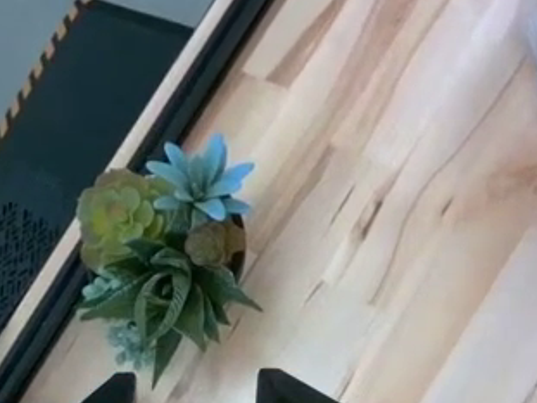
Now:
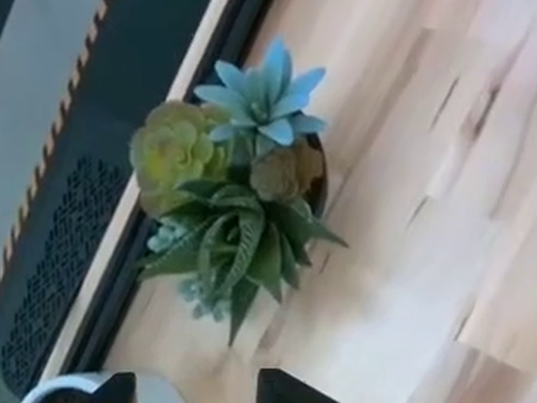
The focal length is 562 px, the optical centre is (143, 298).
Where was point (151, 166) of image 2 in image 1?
[96, 222]
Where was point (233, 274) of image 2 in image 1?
[165, 324]
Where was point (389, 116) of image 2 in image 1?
[297, 210]
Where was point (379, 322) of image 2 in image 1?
hidden
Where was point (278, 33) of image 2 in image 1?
[213, 127]
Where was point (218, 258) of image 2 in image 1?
[151, 309]
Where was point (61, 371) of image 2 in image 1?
out of view
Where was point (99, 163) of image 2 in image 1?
[24, 212]
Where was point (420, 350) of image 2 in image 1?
out of view
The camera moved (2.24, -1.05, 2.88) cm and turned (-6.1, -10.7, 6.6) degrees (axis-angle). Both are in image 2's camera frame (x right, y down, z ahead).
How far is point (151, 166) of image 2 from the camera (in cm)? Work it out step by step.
Same point in image 1: (96, 222)
Lens distortion: small
Without the rotation = (96, 222) rotated by (6.1, 10.7, -6.6) degrees = (189, 160)
Disparity in x = 189 - 151 = 38 px
Pixels from centre = 189 - 143 = 46 px
Depth = (focal length × move right - pixels from centre × move ahead) / disparity = (562 × 2.24 - 46 × 2.88) / 38 = (1258.88 - 132.48) / 38 = 1126.4 / 38 = 29.6 cm
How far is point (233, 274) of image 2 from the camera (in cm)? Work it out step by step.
Same point in image 1: (165, 324)
Lens distortion: small
Without the rotation = (165, 324) rotated by (6.1, 10.7, -6.6) degrees = (272, 255)
Disparity in x = 272 - 233 = 39 px
Pixels from centre = 272 - 143 = 129 px
Depth = (focal length × move right - pixels from centre × move ahead) / disparity = (562 × 2.24 - 129 × 2.88) / 39 = (1258.88 - 371.52) / 39 = 887.36 / 39 = 22.8 cm
